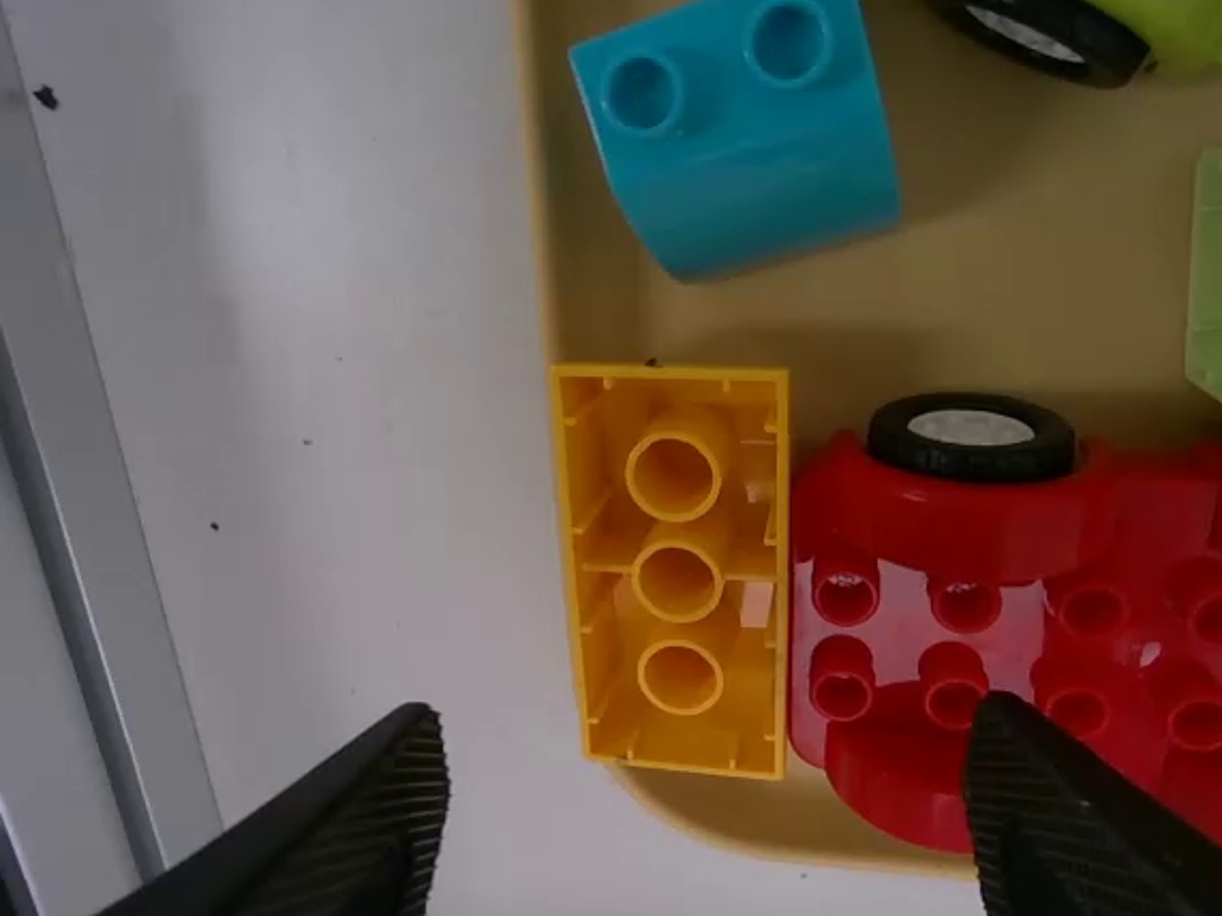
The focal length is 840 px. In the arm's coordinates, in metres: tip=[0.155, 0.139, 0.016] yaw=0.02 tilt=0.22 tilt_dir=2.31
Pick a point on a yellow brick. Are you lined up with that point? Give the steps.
Yellow brick: at (681, 638)
Going straight down, the gripper lands at: (738, 607)
Gap right in the picture ≈ -0.008 m
Gap up in the picture ≈ -0.003 m
Picture right, in the arm's axes = (cos(yaw), sin(yaw)) = (cos(0.02), sin(0.02)) = (1.000, 0.020)
Picture up, in the arm's axes = (-sin(yaw), cos(yaw)) = (-0.020, 1.000)
Move = gap right × picture right + gap up × picture up = -0.008 × (1.000, 0.020) + (-0.003) × (-0.020, 1.000) = (-0.008, -0.003) m
New position = tip + move = (0.155, 0.139) + (-0.008, -0.003) = (0.147, 0.136) m
Distance to move = √((-0.008)² + (-0.003)²) = 0.009 m
Lined up (within 0.02 m)? 0.009 < 0.02, so yes
